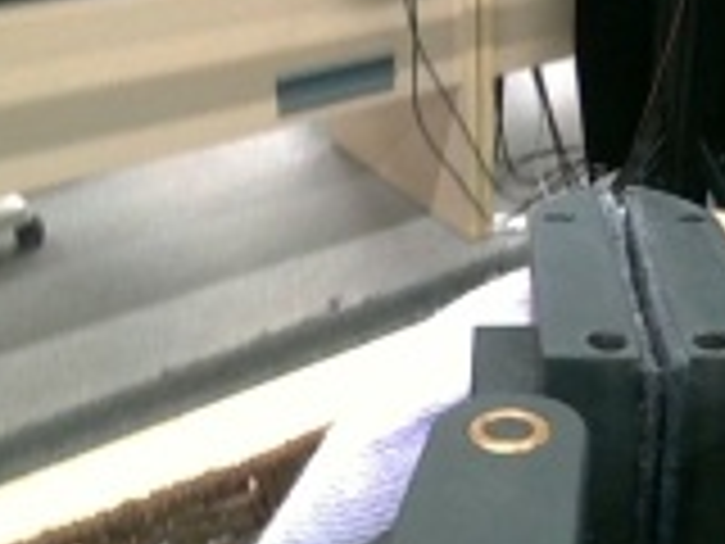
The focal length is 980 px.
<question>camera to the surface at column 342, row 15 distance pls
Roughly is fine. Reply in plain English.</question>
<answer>Maybe 1.6 m.</answer>
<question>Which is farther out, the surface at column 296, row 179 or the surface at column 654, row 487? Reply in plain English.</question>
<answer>I think the surface at column 296, row 179.</answer>
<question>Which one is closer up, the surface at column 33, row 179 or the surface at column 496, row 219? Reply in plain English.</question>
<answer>Going with the surface at column 33, row 179.</answer>
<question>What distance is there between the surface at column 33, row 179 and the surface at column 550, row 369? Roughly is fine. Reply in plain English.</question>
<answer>My estimate is 1.5 m.</answer>
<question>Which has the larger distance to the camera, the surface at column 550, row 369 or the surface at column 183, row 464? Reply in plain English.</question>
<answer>My answer is the surface at column 183, row 464.</answer>
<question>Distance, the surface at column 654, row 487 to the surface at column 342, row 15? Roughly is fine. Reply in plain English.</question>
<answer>Best guess: 1.6 m.</answer>
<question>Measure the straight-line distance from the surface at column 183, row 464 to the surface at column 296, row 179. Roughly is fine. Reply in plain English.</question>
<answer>About 1.8 m apart.</answer>
